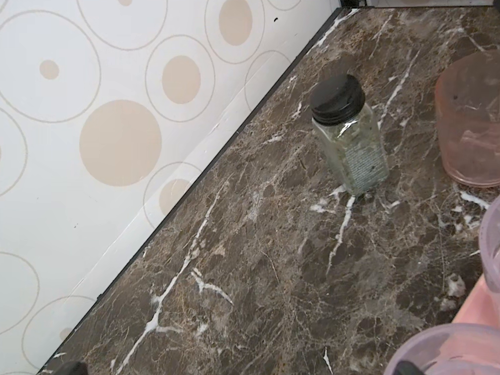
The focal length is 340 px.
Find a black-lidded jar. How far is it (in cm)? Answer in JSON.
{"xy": [343, 118], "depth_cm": 26.5}
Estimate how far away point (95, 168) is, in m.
0.415
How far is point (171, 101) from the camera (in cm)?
45.0
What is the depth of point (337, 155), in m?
0.295
